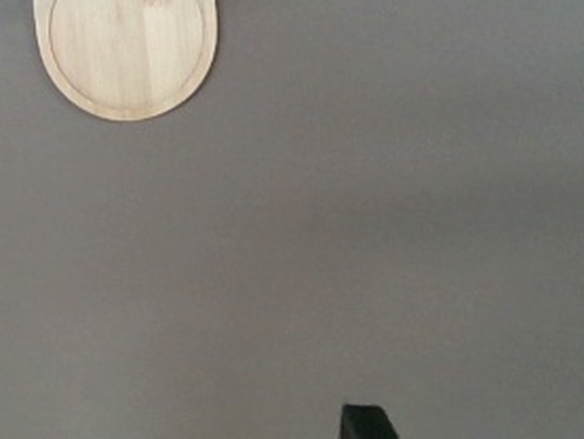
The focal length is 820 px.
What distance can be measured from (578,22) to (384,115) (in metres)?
0.159

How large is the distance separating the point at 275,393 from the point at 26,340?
211mm

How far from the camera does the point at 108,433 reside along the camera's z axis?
692 mm

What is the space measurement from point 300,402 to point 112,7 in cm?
35.6

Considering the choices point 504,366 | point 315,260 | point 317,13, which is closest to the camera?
point 317,13

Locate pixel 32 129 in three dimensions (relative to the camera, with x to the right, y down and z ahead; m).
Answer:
(-0.203, -0.070, 0.617)

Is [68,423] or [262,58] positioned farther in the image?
[68,423]

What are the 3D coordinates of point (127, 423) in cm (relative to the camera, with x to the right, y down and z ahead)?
(-14.0, 17.1, 69.1)

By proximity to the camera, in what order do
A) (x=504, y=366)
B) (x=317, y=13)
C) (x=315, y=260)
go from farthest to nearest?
1. (x=504, y=366)
2. (x=315, y=260)
3. (x=317, y=13)

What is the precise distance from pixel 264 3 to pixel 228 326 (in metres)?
0.260

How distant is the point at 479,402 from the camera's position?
0.722 m

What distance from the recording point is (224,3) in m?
0.611

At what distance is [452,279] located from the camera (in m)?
0.690

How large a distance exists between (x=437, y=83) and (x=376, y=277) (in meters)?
0.161

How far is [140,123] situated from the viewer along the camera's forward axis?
62.6 centimetres

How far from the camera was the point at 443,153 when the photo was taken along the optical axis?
662mm

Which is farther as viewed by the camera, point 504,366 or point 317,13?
point 504,366

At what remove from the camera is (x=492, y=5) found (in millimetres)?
638

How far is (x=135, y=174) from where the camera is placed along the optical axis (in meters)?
0.636

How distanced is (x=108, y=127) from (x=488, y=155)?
11.65 inches

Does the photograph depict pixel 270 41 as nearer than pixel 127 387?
Yes

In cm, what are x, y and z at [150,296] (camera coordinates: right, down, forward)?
(-11.6, 6.2, 66.4)

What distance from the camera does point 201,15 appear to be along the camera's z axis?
60.1cm
